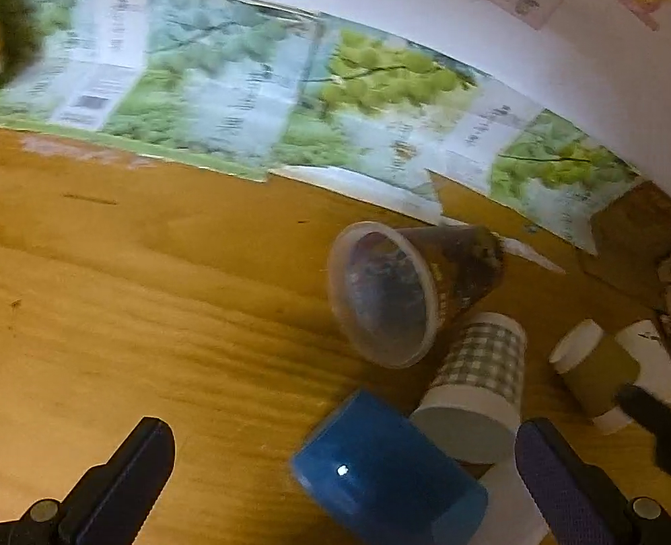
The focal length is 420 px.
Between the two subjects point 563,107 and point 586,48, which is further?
point 563,107

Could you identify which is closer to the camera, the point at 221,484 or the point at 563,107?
the point at 221,484

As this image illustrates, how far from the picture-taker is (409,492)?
0.187 metres

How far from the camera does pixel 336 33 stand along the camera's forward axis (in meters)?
0.307

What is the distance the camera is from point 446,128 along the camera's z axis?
38.1 centimetres

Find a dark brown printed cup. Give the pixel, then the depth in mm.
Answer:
(421, 284), 230 mm

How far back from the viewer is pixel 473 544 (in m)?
0.188

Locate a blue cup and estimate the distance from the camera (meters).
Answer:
(385, 503), 0.183 meters

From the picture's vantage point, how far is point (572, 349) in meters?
0.293

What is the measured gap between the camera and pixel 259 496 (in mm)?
215

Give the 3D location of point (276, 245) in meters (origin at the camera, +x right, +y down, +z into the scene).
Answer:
(-0.043, -0.019, 0.298)

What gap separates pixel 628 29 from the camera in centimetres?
23.5

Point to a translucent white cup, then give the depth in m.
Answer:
(502,533), 0.190 m

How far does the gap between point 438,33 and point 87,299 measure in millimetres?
330

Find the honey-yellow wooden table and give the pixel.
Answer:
(71,325)

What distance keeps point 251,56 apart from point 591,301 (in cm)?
41.8

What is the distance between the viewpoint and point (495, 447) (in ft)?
0.739

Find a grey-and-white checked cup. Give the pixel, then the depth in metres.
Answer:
(478, 385), 0.222 metres

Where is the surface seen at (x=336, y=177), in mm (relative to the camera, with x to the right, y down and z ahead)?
(1, -81, 344)

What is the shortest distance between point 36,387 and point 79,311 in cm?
5.8

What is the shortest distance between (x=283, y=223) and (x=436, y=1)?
0.216 m

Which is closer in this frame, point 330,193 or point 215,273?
point 215,273
